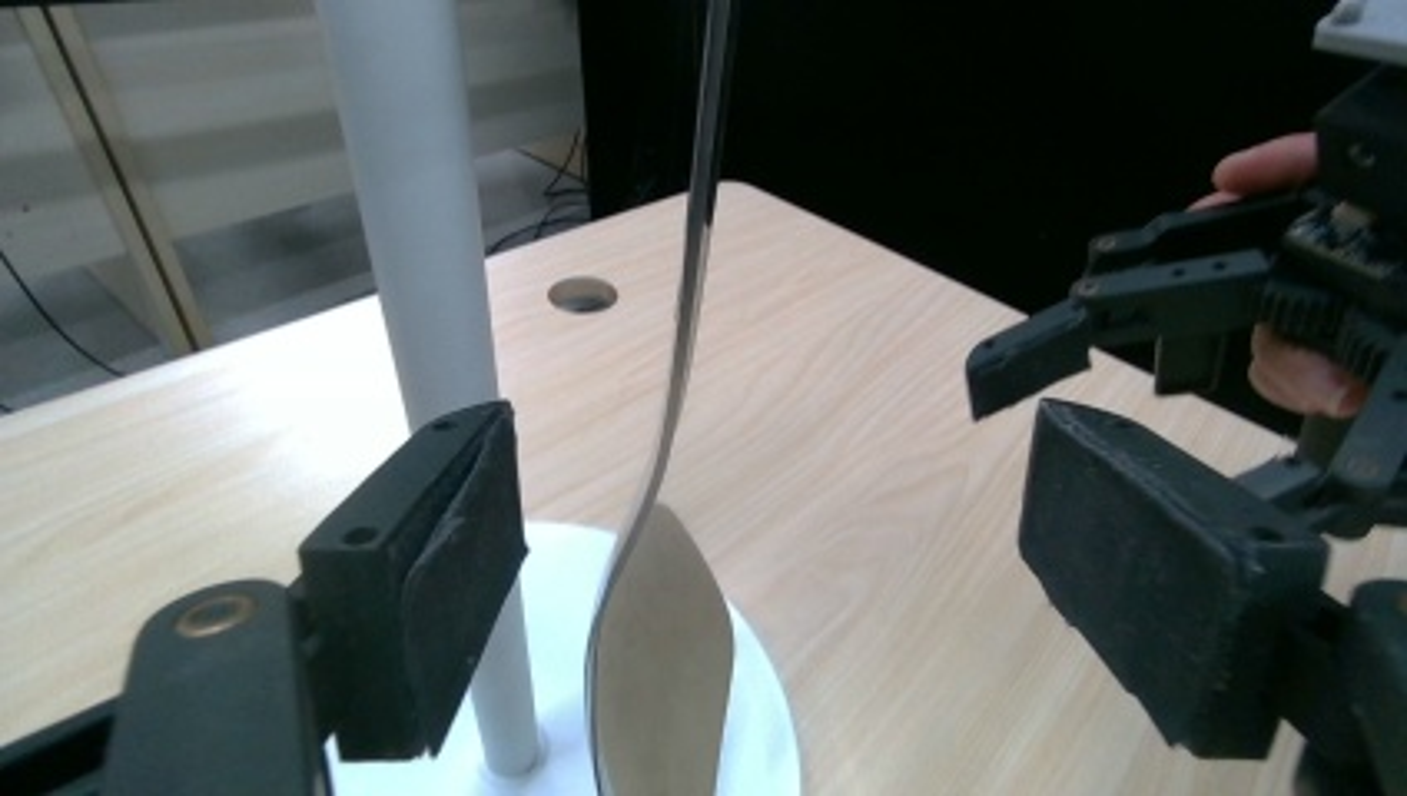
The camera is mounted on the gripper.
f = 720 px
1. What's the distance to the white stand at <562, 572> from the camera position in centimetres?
31.8cm
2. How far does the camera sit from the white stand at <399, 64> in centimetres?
10.8cm
